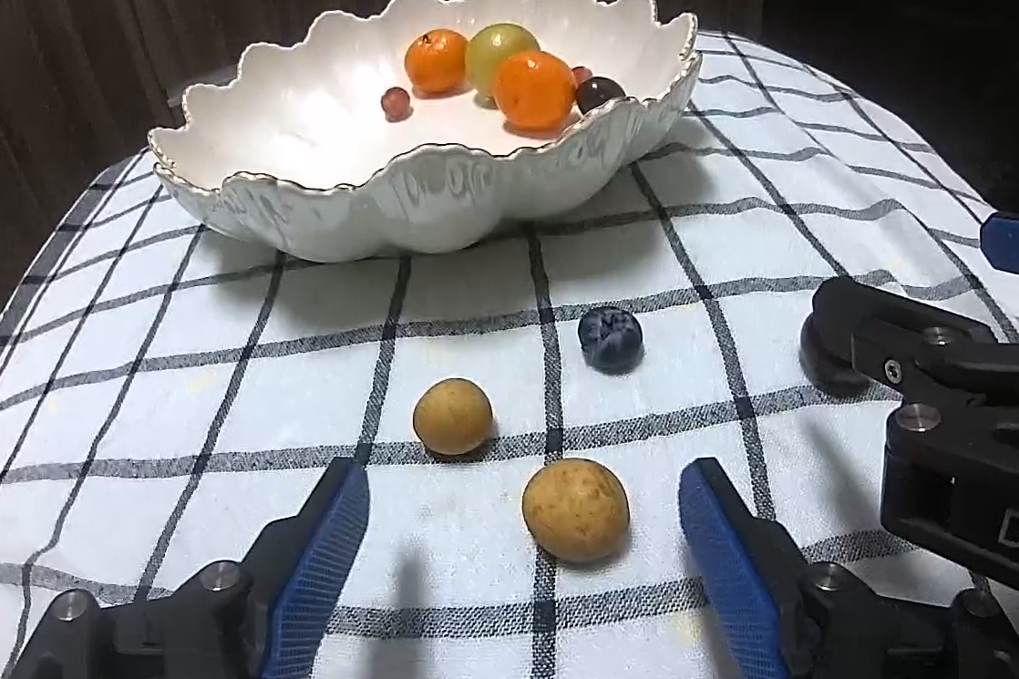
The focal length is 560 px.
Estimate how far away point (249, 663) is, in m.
0.061
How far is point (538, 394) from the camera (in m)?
0.179
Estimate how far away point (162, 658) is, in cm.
6.0
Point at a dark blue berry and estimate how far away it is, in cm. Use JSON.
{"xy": [610, 342], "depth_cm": 17.7}
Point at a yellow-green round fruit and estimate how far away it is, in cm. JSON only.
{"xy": [499, 53], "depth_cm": 30.0}
